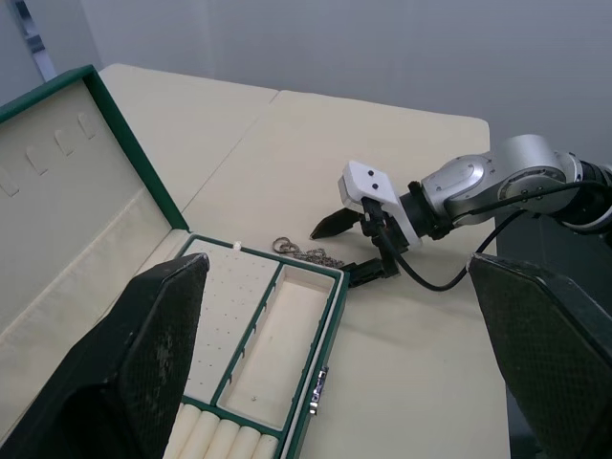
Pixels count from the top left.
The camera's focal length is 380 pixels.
I'd like to know how much farther the spot at <404, 335> is than the spot at <580, 325> from where the camera is. Reply in plain English.
About 0.305 meters.
Estimate the true distance between the spot at <77, 241> and the spot at <404, 335>. Reply in plain English.
The distance is about 0.302 meters.
Tell me the distance from the camera to the spot at <96, 288>. Reply in plain English.
It's about 0.311 meters away.
In this picture, how far from the camera is the spot at <251, 411>? Reply in plain English.
Depth: 0.272 meters.
Has the spot at <77, 241> got more than 0.2 meters of space between it and the camera? Write 1 for yes and 0 for no.
1
What is the depth value of the spot at <50, 324>? Reply in plain English.
Looks like 0.276 meters.
What distance is the spot at <270, 334> from the camera at? Reply in plain English.
Approximately 0.321 meters.
If you measured straight from the spot at <270, 334> to the spot at <50, 324> with a ruler, what would you get? Reply in plain English.
Somewhere around 0.166 meters.
